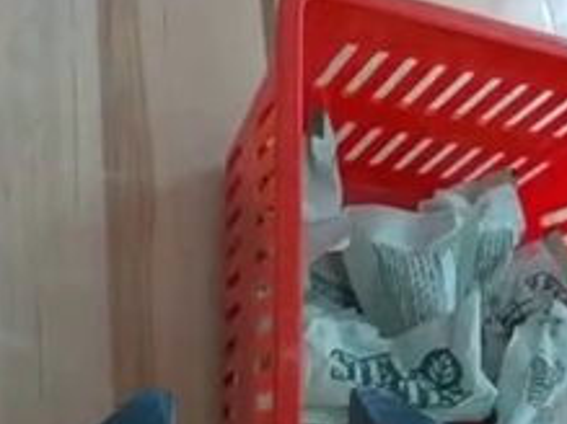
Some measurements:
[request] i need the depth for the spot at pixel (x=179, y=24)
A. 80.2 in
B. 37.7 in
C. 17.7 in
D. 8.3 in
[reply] D
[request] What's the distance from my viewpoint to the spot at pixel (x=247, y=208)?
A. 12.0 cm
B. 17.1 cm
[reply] B
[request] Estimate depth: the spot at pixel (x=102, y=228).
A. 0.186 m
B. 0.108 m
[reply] A
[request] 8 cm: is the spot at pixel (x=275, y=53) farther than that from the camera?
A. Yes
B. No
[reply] A
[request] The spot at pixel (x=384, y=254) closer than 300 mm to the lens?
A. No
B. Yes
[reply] B
